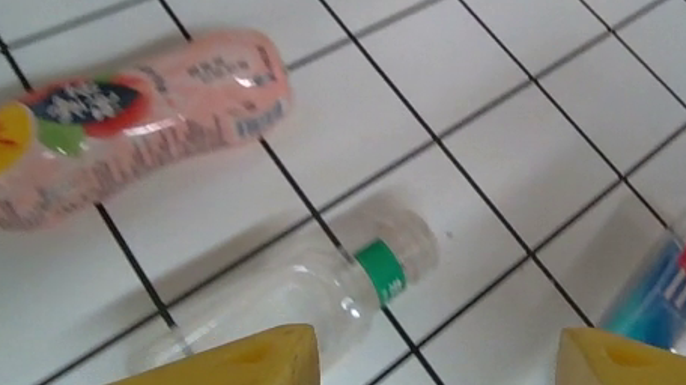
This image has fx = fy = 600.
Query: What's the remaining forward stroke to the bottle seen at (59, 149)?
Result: Close to 18.6 cm.
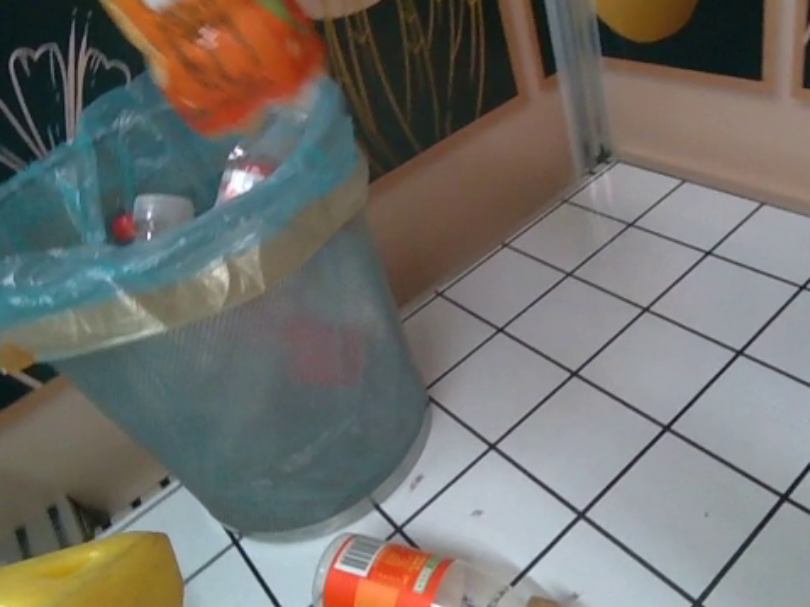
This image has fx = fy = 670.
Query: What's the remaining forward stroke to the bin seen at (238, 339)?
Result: Close to 27.2 cm.
